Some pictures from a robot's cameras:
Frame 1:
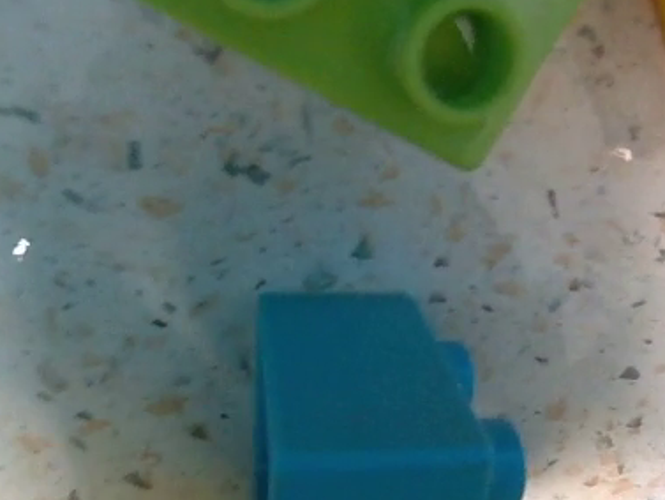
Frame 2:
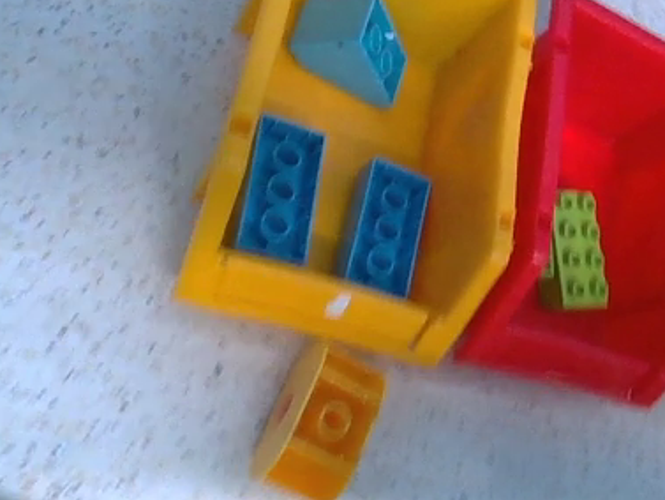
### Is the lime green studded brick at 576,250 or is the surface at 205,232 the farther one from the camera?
the lime green studded brick at 576,250

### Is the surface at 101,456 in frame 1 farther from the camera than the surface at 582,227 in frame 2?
no

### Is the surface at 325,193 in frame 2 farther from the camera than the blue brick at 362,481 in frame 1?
yes

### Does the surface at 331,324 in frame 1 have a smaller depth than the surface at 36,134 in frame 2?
yes

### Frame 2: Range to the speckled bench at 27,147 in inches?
11.6 in

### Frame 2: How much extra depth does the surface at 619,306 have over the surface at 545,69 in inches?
2.3 in

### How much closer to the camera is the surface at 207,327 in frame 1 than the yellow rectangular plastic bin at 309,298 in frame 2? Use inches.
7.8 in

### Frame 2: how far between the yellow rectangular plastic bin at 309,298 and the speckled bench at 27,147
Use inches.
5.2 in

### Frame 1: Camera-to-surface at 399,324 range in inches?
3.0 in

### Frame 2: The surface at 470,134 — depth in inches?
12.7 in

